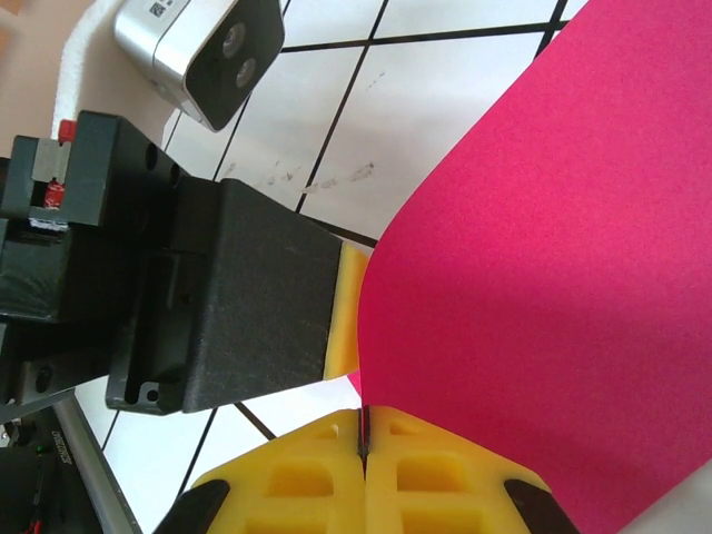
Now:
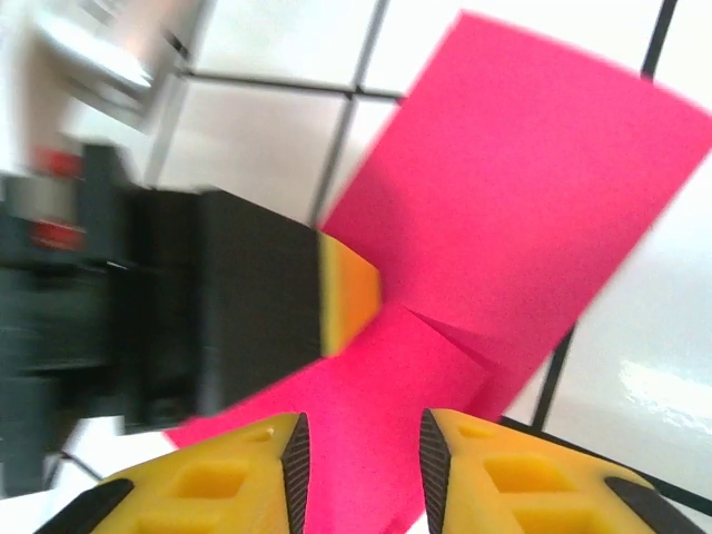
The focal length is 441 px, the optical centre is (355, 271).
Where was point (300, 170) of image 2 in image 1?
[486, 110]
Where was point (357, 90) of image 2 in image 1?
[557, 23]
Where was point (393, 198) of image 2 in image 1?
[598, 125]
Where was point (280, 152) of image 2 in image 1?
[464, 96]
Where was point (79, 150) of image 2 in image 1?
moved
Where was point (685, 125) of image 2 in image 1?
out of view
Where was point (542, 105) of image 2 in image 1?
out of view
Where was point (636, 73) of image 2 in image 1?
out of view
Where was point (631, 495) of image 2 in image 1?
on the gripper
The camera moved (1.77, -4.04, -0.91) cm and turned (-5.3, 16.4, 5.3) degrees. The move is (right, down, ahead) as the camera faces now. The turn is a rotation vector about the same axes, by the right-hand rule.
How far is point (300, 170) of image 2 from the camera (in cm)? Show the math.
Same point in image 1: (486, 110)
Lens distortion: small
Without the rotation = (486, 110) rotated by (5.3, -16.4, -5.3) degrees = (342, 63)
Parallax in y = 63 − 170 = -107 px
Pixels from centre = 63 − 271 = -208 px
Depth = (focal length × move down − pixels from centre × move ahead) / parallax = (441 × (-4.04) − (-208) × (-0.91)) / (-107) = (-1781.64 − 189.28) / (-107) = -1970.92 / (-107) = 18.4 cm
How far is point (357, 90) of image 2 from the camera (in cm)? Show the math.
Same point in image 1: (557, 23)
Lens distortion: small
Without the rotation = (557, 23) rotated by (5.3, -16.4, -5.3) degrees = (402, -23)
Parallax in y = -23 − 90 = -113 px
Pixels from centre = -23 − 271 = -294 px
Depth = (focal length × move down − pixels from centre × move ahead) / parallax = (441 × (-4.04) − (-294) × (-0.91)) / (-113) = (-1781.64 − 267.54) / (-113) = -2049.18 / (-113) = 18.1 cm
